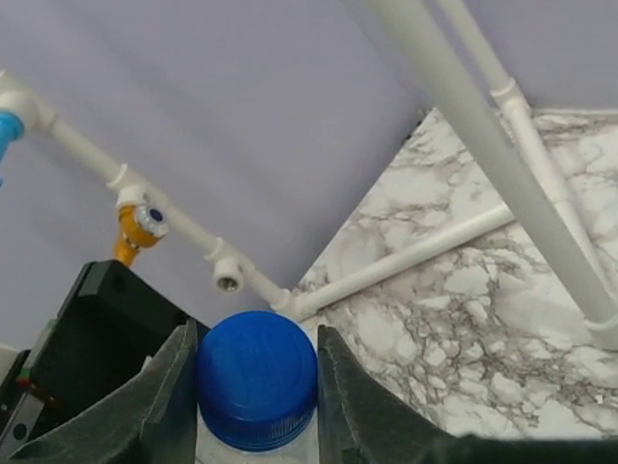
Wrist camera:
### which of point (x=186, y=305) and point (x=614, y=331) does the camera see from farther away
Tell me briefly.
Given point (x=186, y=305) and point (x=614, y=331), the farther one from the lens is point (x=186, y=305).

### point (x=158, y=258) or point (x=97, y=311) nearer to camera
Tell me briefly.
Point (x=158, y=258) and point (x=97, y=311) differ in depth, and the closer of them is point (x=97, y=311).

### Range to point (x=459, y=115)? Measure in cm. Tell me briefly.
In camera coordinates, point (x=459, y=115) has a depth of 33.8 centimetres.

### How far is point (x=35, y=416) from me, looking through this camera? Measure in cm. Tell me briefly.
Point (x=35, y=416) is at a depth of 20.9 centimetres.

